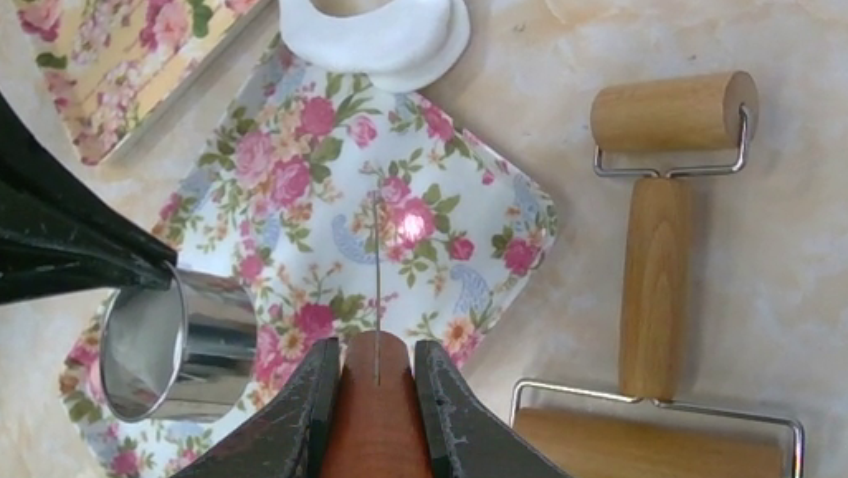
Input: Ignoring the half of the frame that the brown wooden handle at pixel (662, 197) is missing from, which half remains to look at, right or left?
Output: Right
Input: Of the two sideways gaps around the brown wooden handle, is the gap to the left border the larger one?
Output: Yes
